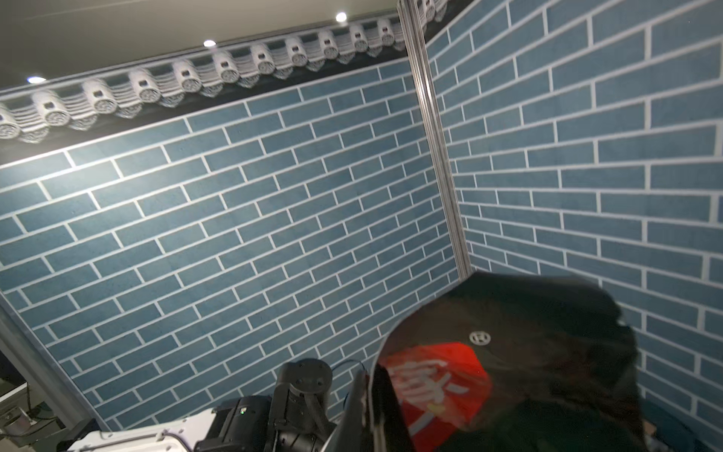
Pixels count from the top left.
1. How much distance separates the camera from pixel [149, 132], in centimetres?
51 cm
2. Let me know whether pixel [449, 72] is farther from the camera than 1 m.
No
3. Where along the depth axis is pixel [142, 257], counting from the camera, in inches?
22 in
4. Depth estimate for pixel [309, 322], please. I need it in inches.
28 in
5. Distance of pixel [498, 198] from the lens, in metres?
0.63 m
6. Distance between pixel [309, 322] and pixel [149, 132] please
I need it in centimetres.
54 cm
